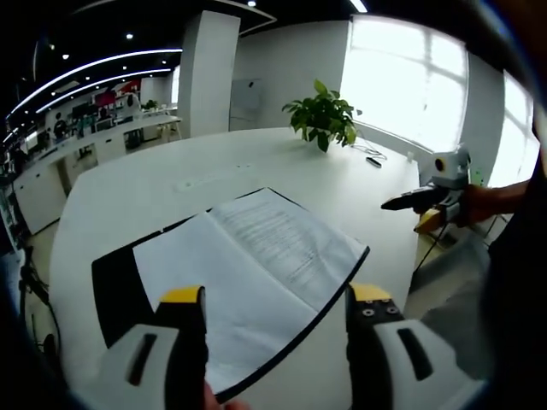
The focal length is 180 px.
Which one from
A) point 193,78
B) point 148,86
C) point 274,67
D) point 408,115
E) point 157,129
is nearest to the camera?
point 408,115

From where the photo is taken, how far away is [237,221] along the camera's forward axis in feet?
1.172

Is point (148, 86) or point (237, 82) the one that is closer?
point (237, 82)

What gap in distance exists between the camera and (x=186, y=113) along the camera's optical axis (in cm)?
230.3

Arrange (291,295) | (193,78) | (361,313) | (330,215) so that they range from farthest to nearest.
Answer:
(193,78), (330,215), (291,295), (361,313)

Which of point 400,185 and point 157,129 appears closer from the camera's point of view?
point 400,185

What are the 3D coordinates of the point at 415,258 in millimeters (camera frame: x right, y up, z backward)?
(338, -129, -322)

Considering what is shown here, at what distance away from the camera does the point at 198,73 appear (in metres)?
1.952

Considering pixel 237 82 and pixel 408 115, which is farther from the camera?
pixel 237 82

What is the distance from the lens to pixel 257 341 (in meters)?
0.176

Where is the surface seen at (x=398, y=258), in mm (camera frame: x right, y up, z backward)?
(273, -118, -317)

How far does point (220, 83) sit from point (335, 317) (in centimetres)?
311.0

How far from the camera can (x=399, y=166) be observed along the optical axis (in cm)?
99.3

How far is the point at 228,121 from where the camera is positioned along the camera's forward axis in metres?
2.853

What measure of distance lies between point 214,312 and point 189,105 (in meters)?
2.851

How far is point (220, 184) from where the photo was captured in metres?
0.500

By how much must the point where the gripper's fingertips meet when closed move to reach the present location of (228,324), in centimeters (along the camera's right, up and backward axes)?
(-6.4, -9.6, -7.6)

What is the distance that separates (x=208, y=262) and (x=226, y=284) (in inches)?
2.07

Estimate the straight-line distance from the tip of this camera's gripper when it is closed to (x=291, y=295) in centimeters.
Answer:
14.2

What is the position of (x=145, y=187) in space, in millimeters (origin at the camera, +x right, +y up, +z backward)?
(-399, 54, -449)

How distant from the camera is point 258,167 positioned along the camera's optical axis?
62.9cm

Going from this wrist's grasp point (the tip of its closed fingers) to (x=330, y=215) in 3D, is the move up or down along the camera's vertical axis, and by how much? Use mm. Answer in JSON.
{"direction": "up", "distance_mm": 32}

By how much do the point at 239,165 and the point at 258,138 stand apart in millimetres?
446

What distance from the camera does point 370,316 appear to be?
0.203 feet

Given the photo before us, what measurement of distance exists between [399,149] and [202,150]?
7.207 ft

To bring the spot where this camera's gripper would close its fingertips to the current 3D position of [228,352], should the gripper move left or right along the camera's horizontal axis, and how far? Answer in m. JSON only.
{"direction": "left", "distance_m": 0.060}

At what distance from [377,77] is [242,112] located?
2.567 m
